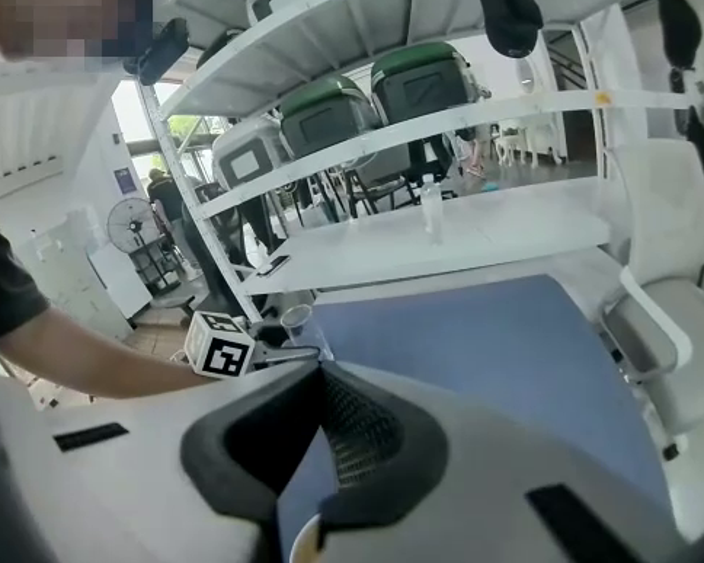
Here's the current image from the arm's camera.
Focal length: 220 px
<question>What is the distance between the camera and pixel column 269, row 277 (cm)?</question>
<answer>About 86 centimetres</answer>
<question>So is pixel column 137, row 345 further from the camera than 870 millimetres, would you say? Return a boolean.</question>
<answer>True</answer>
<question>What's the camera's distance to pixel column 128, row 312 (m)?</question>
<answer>About 2.16 metres</answer>
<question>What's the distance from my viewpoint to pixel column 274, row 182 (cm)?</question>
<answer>About 58 centimetres</answer>
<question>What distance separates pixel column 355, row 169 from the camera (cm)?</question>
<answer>About 133 centimetres</answer>
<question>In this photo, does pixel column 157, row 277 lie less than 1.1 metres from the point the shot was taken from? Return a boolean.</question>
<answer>False</answer>
